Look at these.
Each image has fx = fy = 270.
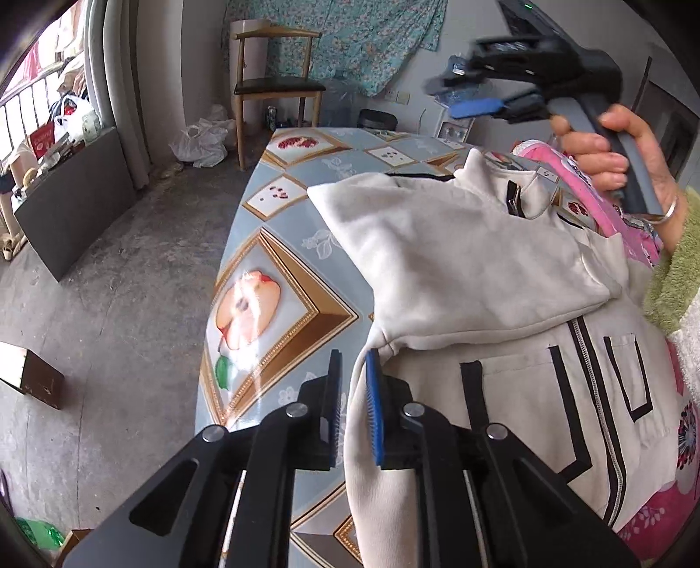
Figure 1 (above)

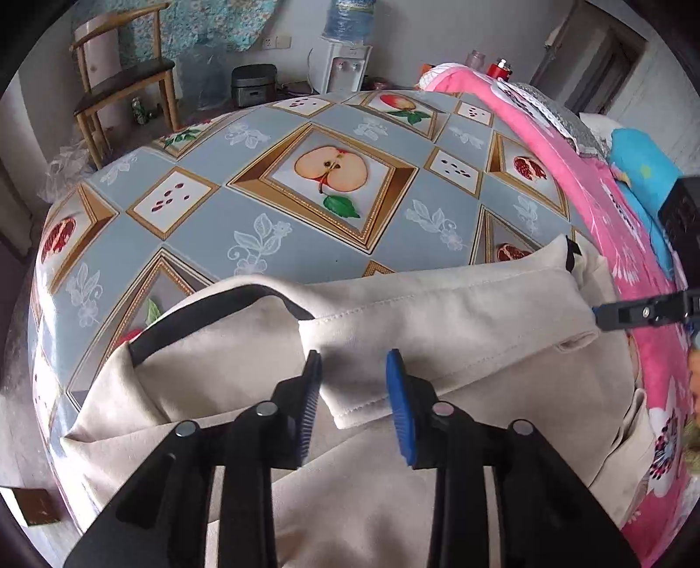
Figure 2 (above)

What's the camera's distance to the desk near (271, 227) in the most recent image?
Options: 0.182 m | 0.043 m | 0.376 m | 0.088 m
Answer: 0.182 m
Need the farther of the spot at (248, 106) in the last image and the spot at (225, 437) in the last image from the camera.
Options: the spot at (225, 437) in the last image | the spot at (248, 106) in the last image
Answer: the spot at (248, 106) in the last image
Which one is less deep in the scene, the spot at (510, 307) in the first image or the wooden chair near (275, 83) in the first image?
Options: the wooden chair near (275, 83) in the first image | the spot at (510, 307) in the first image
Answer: the spot at (510, 307) in the first image
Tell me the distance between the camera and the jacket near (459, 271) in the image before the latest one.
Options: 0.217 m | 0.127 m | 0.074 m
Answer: 0.217 m
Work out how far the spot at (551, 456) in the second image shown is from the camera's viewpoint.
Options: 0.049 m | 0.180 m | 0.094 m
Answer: 0.049 m
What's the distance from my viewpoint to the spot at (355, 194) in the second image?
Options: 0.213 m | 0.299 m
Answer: 0.213 m
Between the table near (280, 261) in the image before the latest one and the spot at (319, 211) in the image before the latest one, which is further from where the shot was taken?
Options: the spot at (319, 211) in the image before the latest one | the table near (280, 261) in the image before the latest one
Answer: the spot at (319, 211) in the image before the latest one
